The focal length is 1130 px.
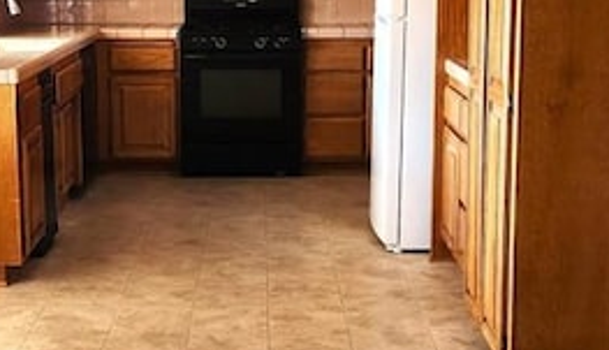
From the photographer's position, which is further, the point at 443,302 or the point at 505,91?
the point at 443,302

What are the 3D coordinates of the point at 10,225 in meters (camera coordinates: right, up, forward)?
(-1.23, -0.21, 4.67)

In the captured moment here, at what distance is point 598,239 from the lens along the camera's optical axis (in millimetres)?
3440

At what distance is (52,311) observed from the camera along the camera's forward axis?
4422mm

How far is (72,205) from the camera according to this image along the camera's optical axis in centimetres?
628

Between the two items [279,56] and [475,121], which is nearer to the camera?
[475,121]

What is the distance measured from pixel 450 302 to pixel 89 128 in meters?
3.14

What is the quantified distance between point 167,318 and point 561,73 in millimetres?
1837

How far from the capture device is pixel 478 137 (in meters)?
3.94

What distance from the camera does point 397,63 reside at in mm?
5187

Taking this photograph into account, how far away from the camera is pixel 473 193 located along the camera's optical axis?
400cm

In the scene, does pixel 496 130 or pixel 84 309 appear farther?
pixel 84 309

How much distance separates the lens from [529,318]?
137 inches

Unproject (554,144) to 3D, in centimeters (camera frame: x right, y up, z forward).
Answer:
(73, 9, 338)

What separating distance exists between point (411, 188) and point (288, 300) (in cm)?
99

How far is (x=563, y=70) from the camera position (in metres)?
3.33

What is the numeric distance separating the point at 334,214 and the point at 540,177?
2737 millimetres

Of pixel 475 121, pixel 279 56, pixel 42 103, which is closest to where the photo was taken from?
pixel 475 121

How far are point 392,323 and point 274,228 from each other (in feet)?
5.10

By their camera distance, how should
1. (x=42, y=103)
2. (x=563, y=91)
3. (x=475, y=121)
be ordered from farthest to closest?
1. (x=42, y=103)
2. (x=475, y=121)
3. (x=563, y=91)

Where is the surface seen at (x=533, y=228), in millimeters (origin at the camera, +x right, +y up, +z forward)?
(680, -158, 3432)

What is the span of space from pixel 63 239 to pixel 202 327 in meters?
1.54

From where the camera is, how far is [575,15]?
3.30m
